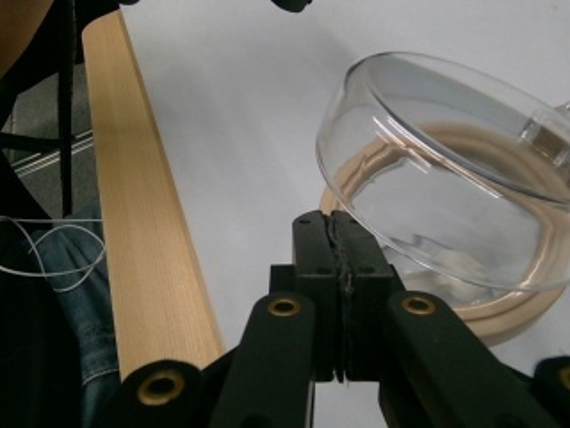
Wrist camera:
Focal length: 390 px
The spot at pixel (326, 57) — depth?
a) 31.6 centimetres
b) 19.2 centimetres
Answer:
a
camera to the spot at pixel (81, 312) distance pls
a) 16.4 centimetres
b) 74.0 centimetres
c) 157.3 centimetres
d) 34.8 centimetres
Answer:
d
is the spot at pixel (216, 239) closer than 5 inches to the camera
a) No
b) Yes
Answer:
a
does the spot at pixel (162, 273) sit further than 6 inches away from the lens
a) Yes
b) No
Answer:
a
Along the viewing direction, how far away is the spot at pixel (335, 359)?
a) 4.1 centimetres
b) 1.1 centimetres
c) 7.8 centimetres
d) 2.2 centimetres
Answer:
c
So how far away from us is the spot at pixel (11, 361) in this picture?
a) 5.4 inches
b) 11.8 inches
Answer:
b
